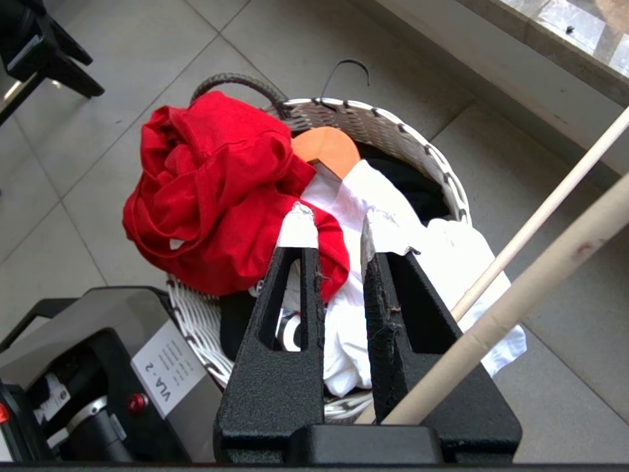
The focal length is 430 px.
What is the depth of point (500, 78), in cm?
64.4
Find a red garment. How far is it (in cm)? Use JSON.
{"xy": [227, 177], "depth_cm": 41.7}
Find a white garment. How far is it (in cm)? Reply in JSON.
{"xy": [457, 256], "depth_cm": 38.1}
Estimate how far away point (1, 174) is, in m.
1.243
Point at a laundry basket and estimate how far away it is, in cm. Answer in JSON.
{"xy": [375, 128], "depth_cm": 49.0}
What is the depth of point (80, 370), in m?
0.698
